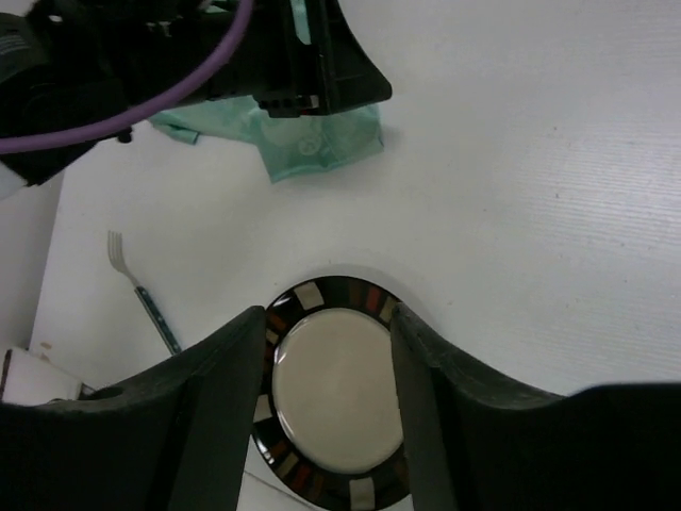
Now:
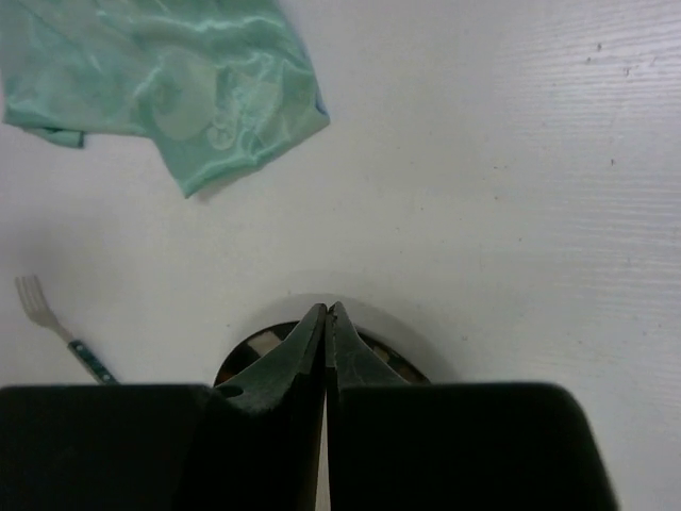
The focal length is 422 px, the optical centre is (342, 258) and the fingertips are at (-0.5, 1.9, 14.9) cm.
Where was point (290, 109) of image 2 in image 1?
[359, 138]
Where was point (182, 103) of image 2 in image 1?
[285, 122]
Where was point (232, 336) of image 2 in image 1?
[278, 288]
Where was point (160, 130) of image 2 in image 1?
[265, 137]
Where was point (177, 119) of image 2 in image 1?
[280, 131]
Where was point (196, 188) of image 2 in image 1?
[281, 179]
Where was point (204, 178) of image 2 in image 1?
[290, 172]
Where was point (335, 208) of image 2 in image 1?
[376, 205]
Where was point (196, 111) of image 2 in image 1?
[294, 128]
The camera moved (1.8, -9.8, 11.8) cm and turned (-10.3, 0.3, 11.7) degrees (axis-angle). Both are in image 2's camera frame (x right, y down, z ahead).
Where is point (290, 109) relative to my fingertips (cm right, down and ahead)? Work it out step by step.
In image 1: (359, 138)
Lens distortion: small
With the camera's turn undone = (359, 138) rotated by (10.3, -0.3, -11.7) degrees = (323, 50)
Shift in y = 50 - 109 = -59 px
Pixels from centre = 50 - 258 = -208 px
Depth = (focal length * move down - pixels from centre * move ahead) / shift = (422 * (-9.8) - (-208) * 11.8) / (-59) = (-4135.6 - (-2454.4)) / (-59) = -1681.2 / (-59) = 28.5 cm
Right of the camera = (x - centre x) * depth / focal length = (290 - 342) * 28.5 / 422 = -3.5 cm
Down from the camera = (y - centre y) * depth / focal length = (109 - 258) * 28.5 / 422 = -10.1 cm
From the fingertips = (right, down, depth) - fingertips = (-3.5, -10.1, 28.5) - (-0.5, 1.9, 14.9) = (-3.0, -12.0, 13.6) cm
Between the fingers? no
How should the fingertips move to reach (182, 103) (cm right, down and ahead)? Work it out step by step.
In image 1: (285, 122)
Lens distortion: small
With the camera's turn undone = (285, 122) rotated by (10.3, -0.3, -11.7) degrees = (242, 49)
Shift in x = 242 - 182 = 60 px
Pixels from centre = 242 - 342 = -100 px
Depth = (focal length * move right - pixels from centre * move ahead) / shift = (422 * 1.8 - (-100) * 11.8) / 60 = (759.6 - (-1180)) / 60 = 1939.6 / 60 = 32.3 cm
Right of the camera ≈ -12.4 cm
Down from the camera ≈ -12.0 cm
From the fingertips = (right, down, depth) - fingertips = (-12.4, -12.0, 32.3) - (-0.5, 1.9, 14.9) = (-11.9, -13.9, 17.4) cm
Between the fingers? no
